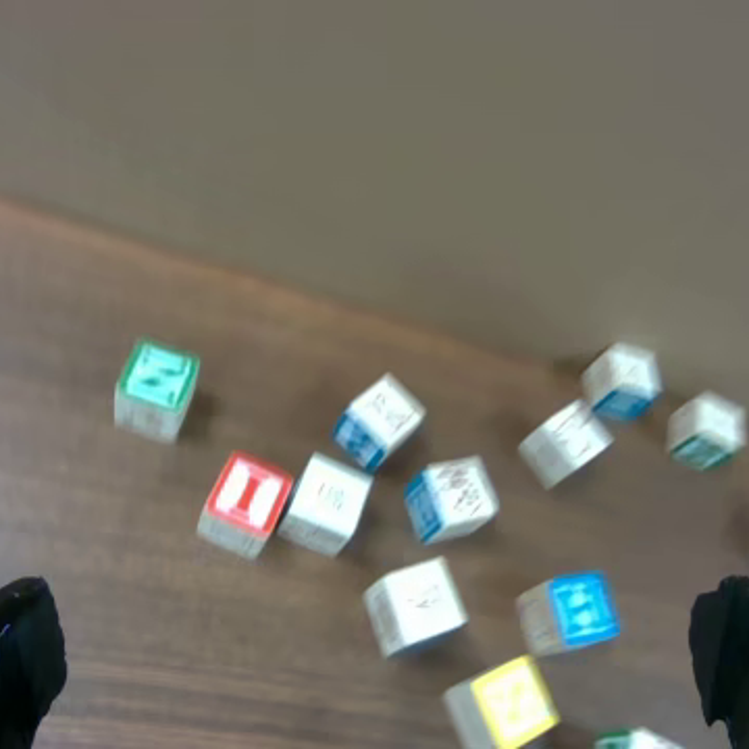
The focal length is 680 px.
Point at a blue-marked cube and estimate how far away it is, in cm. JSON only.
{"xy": [564, 606], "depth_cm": 31.3}
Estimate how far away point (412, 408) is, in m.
0.344
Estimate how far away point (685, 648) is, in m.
0.357
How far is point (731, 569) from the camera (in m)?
0.396
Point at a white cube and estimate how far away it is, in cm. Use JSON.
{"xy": [412, 602], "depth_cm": 29.0}
